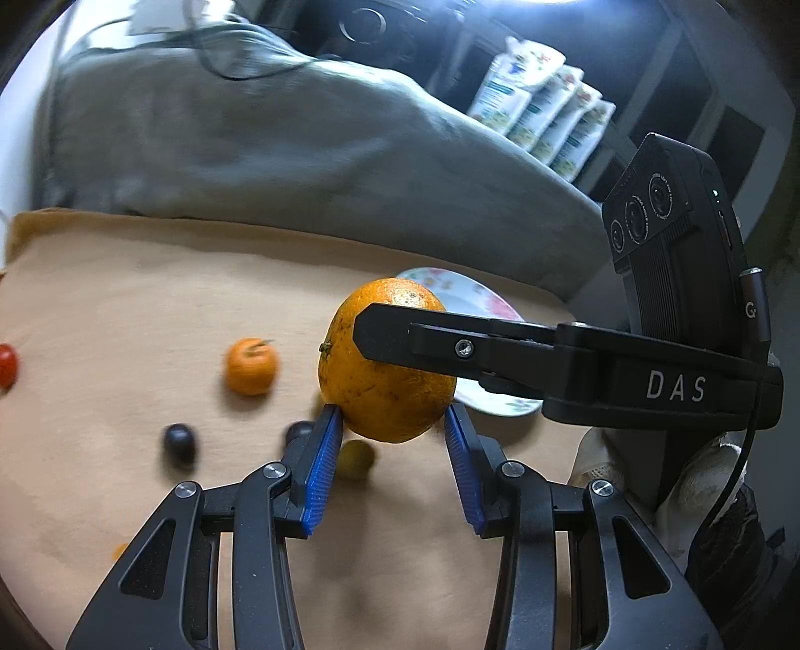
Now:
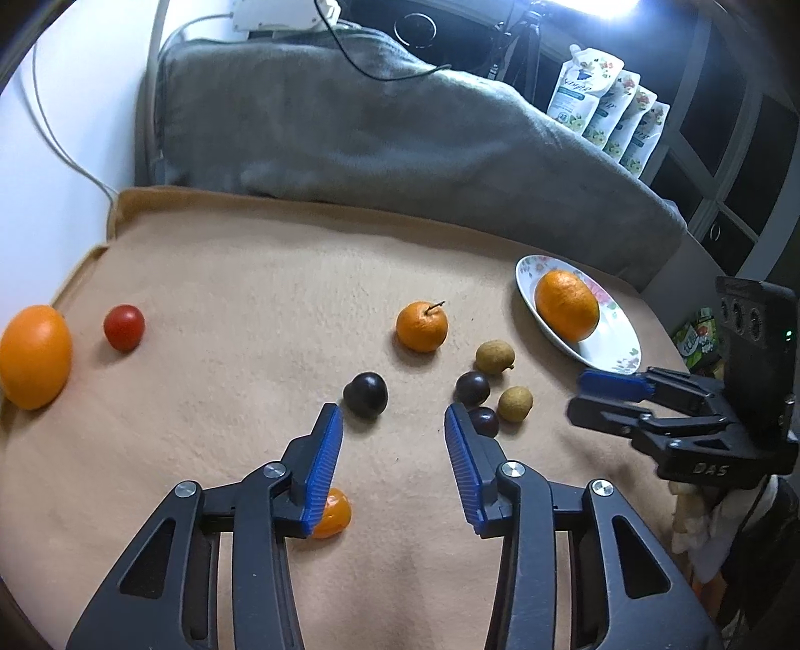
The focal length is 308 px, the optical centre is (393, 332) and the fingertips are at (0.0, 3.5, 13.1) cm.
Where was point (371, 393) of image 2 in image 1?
[178, 447]
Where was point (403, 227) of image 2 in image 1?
[271, 242]
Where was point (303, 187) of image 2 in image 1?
[167, 203]
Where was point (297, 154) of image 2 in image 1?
[161, 167]
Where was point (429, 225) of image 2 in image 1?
[299, 239]
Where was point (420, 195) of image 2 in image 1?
[286, 205]
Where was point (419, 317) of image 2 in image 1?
[241, 358]
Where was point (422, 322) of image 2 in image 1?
[242, 365]
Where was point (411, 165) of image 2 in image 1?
[273, 172]
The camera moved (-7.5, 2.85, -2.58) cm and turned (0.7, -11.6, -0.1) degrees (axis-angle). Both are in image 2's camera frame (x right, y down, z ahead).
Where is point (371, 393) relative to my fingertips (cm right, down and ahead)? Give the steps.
Match in image 1: (178, 447)
Lens distortion: too large to triangulate
Depth ≈ 17.2 cm
Right of the camera = (x - centre x) * depth / focal length = (371 - 393) * 17.2 / 308 = -1.2 cm
Down from the camera = (y - centre y) * depth / focal length = (393 - 332) * 17.2 / 308 = 3.4 cm
From the fingertips = (right, down, depth) - fingertips = (-1.2, 3.4, 17.2) - (0.0, 3.5, 13.1) = (-1.2, -0.1, 4.1) cm
Between the fingers? no
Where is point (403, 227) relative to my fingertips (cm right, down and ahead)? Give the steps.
Match in image 1: (271, 242)
Lens distortion: too large to triangulate
Depth ≈ 33.2 cm
Right of the camera ≈ 1.1 cm
Down from the camera ≈ -11.8 cm
From the fingertips = (right, down, depth) - fingertips = (1.1, -11.8, 33.2) - (0.0, 3.5, 13.1) = (1.1, -15.3, 20.1) cm
Between the fingers? no
